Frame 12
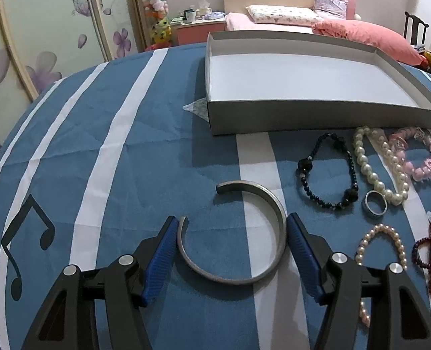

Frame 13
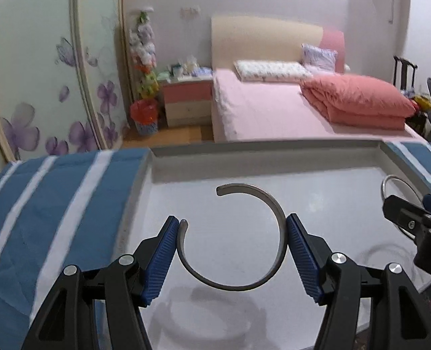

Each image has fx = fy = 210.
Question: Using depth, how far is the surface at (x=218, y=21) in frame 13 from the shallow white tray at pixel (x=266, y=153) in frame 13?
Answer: 194.9 centimetres

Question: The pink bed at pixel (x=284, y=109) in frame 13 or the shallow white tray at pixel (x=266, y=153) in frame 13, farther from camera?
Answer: the pink bed

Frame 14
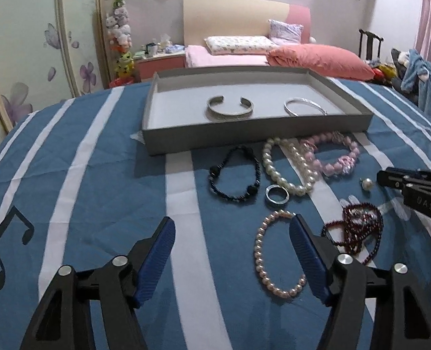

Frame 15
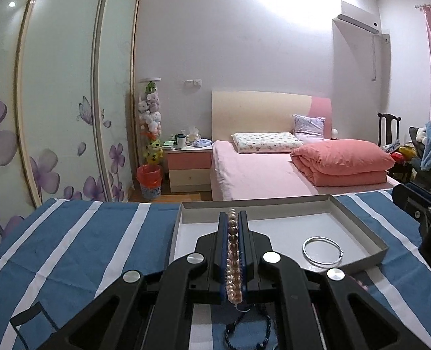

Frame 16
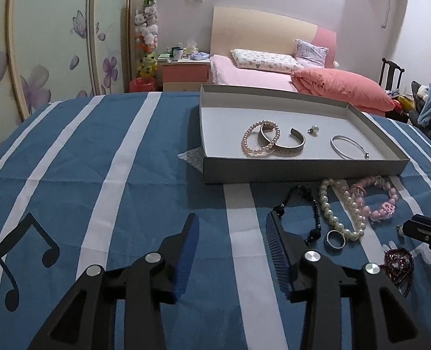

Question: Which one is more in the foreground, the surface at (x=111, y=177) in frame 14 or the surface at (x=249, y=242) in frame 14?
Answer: the surface at (x=249, y=242) in frame 14

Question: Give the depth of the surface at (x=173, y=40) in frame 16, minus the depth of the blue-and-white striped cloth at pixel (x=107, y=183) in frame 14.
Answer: 161.1 centimetres

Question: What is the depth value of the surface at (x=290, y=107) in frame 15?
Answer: 218.3 centimetres

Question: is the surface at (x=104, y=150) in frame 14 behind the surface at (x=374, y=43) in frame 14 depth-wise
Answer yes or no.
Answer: no

